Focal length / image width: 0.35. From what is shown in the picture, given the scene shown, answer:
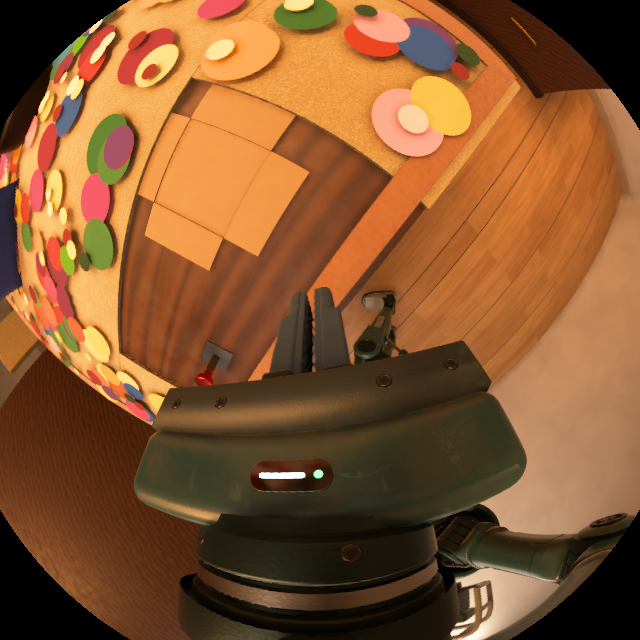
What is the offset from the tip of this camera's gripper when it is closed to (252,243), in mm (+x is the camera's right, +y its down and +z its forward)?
(-91, -97, 144)

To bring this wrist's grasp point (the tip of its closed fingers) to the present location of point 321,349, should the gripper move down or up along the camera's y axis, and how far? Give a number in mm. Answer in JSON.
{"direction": "down", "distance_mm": 25}

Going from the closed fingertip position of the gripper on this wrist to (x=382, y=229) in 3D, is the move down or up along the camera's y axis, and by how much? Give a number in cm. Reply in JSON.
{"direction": "up", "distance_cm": 10.9}

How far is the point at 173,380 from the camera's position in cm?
46.6

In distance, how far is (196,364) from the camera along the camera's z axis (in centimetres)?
43.2

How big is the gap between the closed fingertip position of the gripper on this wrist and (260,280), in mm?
207

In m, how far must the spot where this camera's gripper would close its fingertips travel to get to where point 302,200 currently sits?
0.190

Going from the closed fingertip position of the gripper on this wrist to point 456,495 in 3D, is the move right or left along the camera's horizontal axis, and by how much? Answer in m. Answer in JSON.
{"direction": "right", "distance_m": 0.031}

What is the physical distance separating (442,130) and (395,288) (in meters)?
1.046

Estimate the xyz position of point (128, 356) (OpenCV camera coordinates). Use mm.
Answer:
(-488, 93, 420)

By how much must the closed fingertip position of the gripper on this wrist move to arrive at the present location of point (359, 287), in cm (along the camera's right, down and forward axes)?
(6.6, -3.9, 19.1)

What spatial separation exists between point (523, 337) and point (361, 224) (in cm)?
216.9

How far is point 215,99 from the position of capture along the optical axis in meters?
0.172

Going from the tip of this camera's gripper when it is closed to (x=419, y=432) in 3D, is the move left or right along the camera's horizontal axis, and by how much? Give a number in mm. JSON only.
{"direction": "right", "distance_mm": 27}

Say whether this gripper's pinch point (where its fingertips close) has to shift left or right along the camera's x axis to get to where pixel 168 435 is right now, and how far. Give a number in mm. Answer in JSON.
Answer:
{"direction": "left", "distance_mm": 44}

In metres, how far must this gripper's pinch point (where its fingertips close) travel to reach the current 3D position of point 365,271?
0.200

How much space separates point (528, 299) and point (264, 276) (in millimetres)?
1965

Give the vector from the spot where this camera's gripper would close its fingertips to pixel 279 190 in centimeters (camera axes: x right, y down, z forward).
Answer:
(-4.9, -15.8, 10.5)

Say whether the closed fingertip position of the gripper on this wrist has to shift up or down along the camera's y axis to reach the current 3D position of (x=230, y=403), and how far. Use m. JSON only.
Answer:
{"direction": "down", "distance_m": 0.038}

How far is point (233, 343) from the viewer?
400 mm
